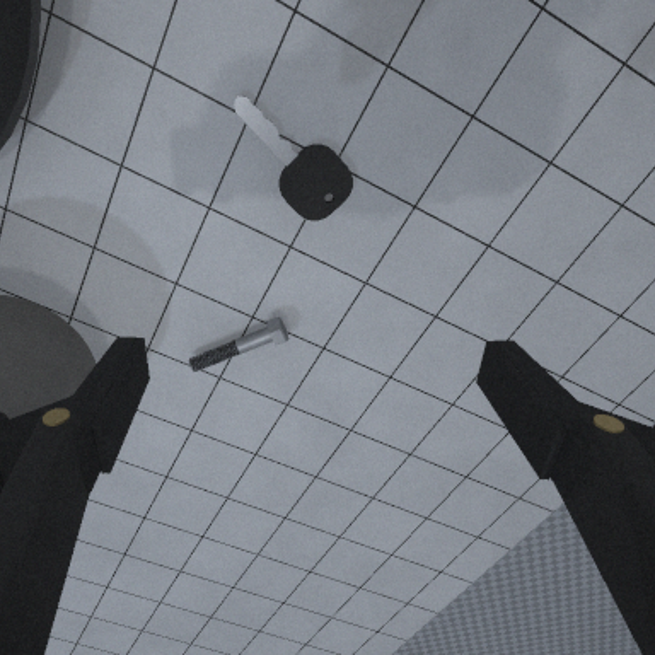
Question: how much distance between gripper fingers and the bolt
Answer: 11.1 centimetres

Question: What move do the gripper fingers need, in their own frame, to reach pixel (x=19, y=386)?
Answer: left: 11.1 centimetres, down: 4.5 centimetres and forward: 5.1 centimetres

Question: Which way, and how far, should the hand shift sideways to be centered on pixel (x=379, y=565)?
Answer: right: 6.4 centimetres

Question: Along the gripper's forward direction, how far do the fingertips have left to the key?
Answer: 10.1 centimetres

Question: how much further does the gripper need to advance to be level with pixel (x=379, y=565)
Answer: 10.8 centimetres

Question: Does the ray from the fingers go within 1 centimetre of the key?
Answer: no

